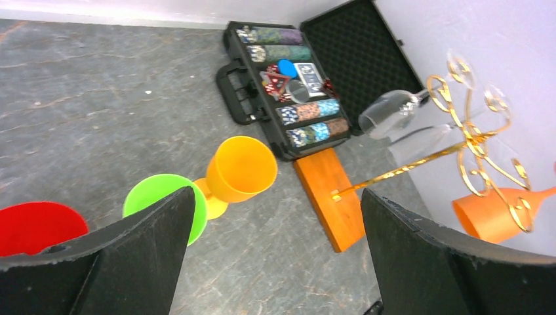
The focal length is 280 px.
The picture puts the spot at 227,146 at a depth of 14.8 inches.
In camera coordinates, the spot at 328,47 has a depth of 29.0 inches.
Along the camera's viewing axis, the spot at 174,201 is 4.7 inches out.
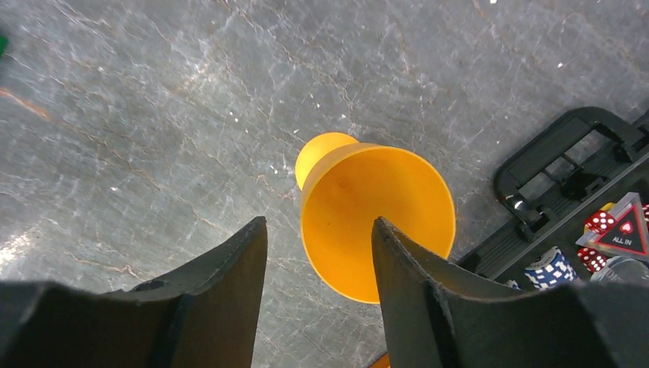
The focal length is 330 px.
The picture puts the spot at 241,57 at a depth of 11.6 inches.
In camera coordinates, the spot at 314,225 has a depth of 7.6 inches.
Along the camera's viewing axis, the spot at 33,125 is 11.3 inches out.
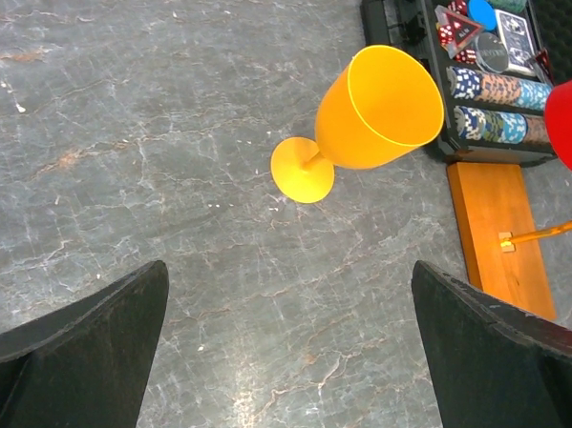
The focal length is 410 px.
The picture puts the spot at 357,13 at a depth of 21.1 inches.
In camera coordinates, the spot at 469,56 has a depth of 20.3 inches.
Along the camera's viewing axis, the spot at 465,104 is 19.4 inches out.
